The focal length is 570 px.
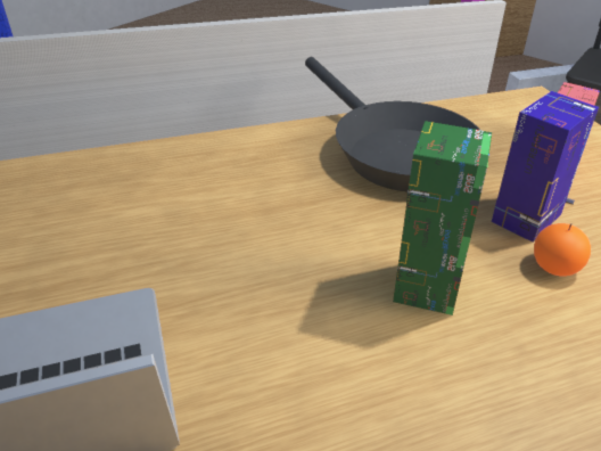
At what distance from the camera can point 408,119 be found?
0.99m

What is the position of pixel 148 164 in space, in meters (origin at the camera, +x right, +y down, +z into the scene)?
(-0.233, -0.094, 0.903)

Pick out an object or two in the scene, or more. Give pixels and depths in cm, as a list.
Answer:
- box (441,214): 57.0 cm
- laptop (8,423): 37.1 cm
- pan (383,132): 98.0 cm

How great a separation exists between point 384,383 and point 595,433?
208 millimetres

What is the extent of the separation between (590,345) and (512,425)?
15.1 cm

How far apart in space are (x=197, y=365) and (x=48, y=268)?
248 mm

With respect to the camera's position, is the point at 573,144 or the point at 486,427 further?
the point at 573,144

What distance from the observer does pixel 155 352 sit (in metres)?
0.60

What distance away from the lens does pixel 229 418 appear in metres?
0.55

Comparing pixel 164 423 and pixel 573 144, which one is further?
pixel 573 144

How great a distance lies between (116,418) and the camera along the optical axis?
1.377 ft

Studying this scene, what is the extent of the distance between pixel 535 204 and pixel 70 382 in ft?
1.93

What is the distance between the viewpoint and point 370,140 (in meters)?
0.96

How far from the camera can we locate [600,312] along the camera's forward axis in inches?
25.50

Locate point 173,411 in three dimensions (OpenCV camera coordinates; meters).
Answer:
(-0.117, 0.173, 0.543)

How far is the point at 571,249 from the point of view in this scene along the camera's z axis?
2.157ft

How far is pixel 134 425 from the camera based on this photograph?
17.42 inches
